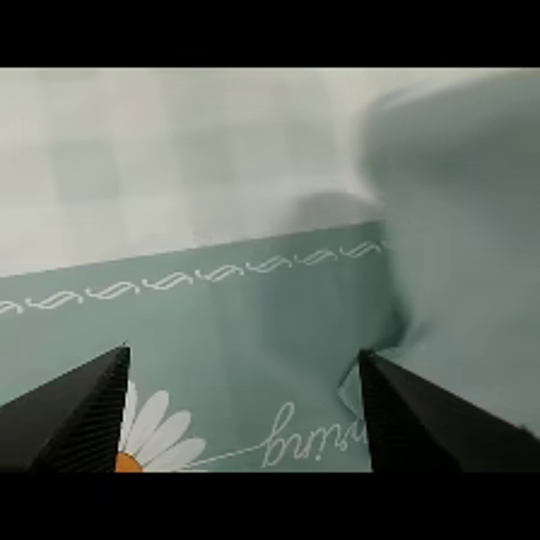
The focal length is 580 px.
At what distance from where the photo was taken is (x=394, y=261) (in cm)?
41.6

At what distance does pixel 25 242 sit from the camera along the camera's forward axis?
0.346m

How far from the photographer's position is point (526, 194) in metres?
0.456

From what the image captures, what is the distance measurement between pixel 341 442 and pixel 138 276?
17.2cm

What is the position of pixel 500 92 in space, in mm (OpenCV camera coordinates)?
(197, -148, 460)

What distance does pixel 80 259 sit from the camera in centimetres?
35.4

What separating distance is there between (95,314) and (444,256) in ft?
0.831

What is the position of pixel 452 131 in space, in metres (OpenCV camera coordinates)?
(0.153, -0.113, 0.443)

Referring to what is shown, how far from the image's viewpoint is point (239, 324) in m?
0.377

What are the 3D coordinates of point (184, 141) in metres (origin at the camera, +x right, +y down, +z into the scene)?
(-0.044, -0.092, 0.383)

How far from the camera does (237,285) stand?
1.247 feet

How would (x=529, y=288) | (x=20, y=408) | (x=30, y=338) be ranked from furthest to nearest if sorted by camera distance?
(x=529, y=288), (x=30, y=338), (x=20, y=408)

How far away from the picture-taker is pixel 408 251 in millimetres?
421

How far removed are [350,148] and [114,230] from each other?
17.9 centimetres

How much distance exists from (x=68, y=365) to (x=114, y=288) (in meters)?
0.053

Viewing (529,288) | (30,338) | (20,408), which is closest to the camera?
(20,408)

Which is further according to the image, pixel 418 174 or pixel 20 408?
pixel 418 174

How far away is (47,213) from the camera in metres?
0.351

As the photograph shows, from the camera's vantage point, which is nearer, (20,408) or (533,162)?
(20,408)

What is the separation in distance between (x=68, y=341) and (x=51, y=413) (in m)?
0.271

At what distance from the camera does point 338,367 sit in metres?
0.392

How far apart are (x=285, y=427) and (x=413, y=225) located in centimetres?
17.4
